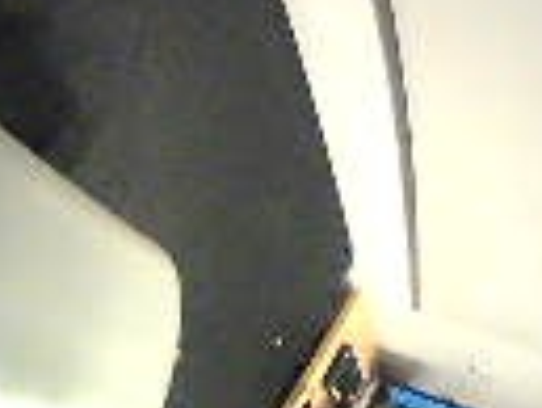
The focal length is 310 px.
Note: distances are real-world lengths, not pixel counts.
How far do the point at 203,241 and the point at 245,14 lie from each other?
1.055 feet

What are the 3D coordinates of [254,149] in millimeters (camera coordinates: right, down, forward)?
(-24, -78, 452)

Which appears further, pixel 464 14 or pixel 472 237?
pixel 472 237

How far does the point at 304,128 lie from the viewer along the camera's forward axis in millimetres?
550

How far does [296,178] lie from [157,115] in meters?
0.271

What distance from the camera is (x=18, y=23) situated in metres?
0.206

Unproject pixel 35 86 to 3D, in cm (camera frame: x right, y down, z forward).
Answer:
(-20.2, -10.6, 22.8)

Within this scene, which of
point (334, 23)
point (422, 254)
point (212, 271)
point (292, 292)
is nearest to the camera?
point (212, 271)

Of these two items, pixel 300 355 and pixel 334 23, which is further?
pixel 300 355

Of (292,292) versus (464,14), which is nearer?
(464,14)

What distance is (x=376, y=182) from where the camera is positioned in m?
0.651

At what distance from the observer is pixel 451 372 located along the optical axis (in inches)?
36.97

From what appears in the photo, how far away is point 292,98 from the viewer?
51.5 centimetres

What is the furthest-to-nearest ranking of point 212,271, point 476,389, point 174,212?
point 476,389 > point 212,271 > point 174,212

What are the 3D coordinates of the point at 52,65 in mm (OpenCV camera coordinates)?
(-193, -127, 238)

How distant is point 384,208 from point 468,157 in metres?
0.228

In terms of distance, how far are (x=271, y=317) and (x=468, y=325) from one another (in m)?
0.610

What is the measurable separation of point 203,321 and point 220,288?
1.99 inches

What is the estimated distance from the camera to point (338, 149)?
2.138ft

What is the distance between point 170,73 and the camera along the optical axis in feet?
1.109

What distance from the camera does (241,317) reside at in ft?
1.492

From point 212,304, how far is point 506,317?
722mm

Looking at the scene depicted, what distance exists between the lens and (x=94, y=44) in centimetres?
26.7
